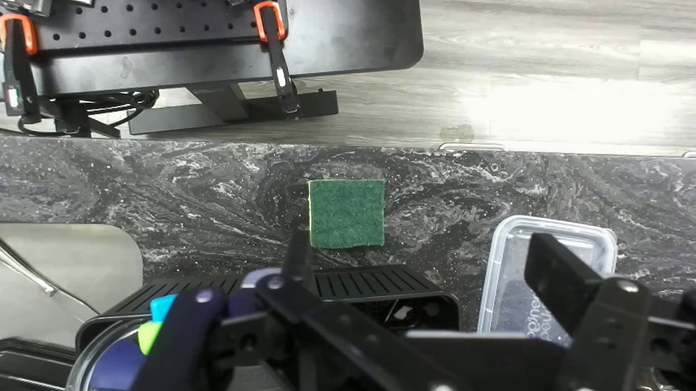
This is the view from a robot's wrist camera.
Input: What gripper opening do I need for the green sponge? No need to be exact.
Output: approx. 8 cm
